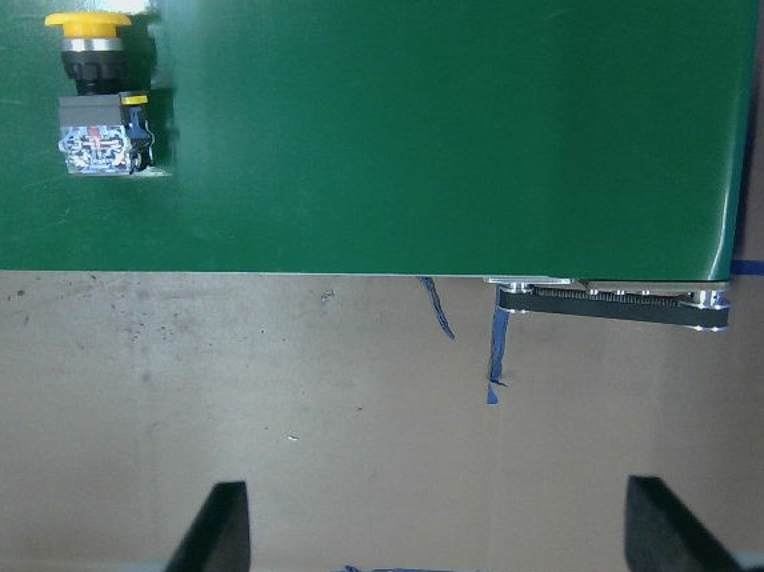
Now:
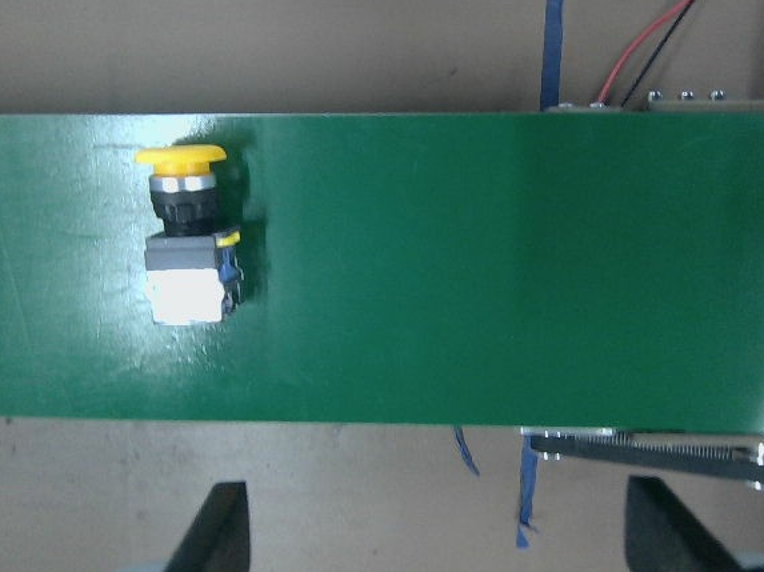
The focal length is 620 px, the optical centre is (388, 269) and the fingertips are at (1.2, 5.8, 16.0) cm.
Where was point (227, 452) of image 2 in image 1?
[224, 320]
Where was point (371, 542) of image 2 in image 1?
[356, 400]
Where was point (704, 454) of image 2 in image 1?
[651, 302]
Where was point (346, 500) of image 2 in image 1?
[333, 363]
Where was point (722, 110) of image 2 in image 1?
out of view
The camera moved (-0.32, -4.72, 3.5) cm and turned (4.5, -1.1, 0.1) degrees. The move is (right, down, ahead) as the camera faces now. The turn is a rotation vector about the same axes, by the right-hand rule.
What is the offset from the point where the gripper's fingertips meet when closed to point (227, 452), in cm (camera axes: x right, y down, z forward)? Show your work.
Match in image 1: (224, 320)
Lens distortion: small
Corrected for the turn = (224, 320) rotated by (-4.5, 1.1, -0.1) degrees = (235, 369)
Parallax in y = 369 − 452 = -83 px
Pixels from centre = 369 − 269 = 100 px
Depth = (focal length × move down − pixels from centre × move ahead) ÷ parallax = (620 × (-4.72) − 100 × 3.5) ÷ (-83) = (-2926.4 − 350) ÷ (-83) = -3276.4 ÷ (-83) = 39.5 cm
Right of the camera = (x − centre x) × depth ÷ focal length = (227 − 388) × 39.5 ÷ 620 = -10.3 cm
Down from the camera = (y − centre y) × depth ÷ focal length = (452 − 269) × 39.5 ÷ 620 = 11.7 cm
Offset = (right, down, depth) − fingertips = (-10.3, 11.7, 39.5) − (1.2, 5.8, 16.0) = (-11.5, 5.9, 23.5) cm
Between the fingers? no
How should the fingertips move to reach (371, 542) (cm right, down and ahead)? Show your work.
Match in image 1: (356, 400)
Lens distortion: small
Corrected for the turn = (356, 400) rotated by (-4.5, 1.1, -0.1) degrees = (368, 452)
Parallax in y = 452 − 542 = -90 px
Pixels from centre = 452 − 269 = 183 px
Depth = (focal length × move down − pixels from centre × move ahead) ÷ parallax = (620 × (-4.72) − 183 × 3.5) ÷ (-90) = (-2926.4 − 640.5) ÷ (-90) = -3566.9 ÷ (-90) = 39.6 cm
Right of the camera = (x − centre x) × depth ÷ focal length = (371 − 388) × 39.6 ÷ 620 = -1.1 cm
Down from the camera = (y − centre y) × depth ÷ focal length = (542 − 269) × 39.6 ÷ 620 = 17.4 cm
Offset = (right, down, depth) − fingertips = (-1.1, 17.4, 39.6) − (1.2, 5.8, 16.0) = (-2.3, 11.6, 23.6) cm
Between the fingers? no
